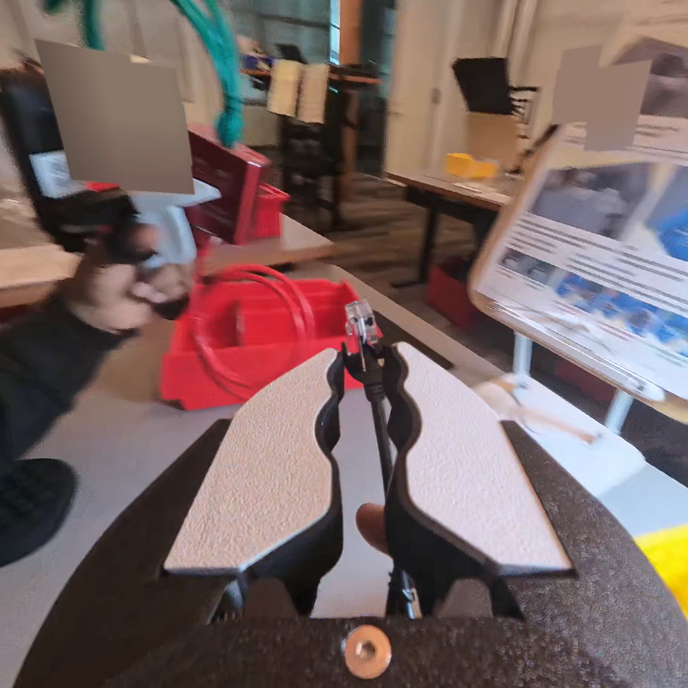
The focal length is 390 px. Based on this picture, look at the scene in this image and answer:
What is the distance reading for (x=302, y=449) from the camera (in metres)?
0.09

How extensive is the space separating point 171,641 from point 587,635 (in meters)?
0.06

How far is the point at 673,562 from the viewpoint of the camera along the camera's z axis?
308 millimetres

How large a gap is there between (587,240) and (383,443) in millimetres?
426

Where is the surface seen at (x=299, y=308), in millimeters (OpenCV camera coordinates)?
(-50, -37, 461)

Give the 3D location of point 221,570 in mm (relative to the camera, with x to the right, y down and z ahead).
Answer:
(-20, 37, 61)

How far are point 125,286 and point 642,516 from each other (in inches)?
23.13

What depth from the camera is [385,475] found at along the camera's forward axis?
13.3cm

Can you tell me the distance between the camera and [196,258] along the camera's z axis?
359mm

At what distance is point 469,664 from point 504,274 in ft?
1.70

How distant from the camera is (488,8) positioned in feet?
15.13

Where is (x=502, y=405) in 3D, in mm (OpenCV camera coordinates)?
(243, 98, 575)

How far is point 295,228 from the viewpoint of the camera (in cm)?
113.7

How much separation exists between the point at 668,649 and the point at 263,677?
0.178ft

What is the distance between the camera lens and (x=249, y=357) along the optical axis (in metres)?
0.52

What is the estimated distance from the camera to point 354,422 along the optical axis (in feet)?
1.77

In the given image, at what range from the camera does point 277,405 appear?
3.94 inches
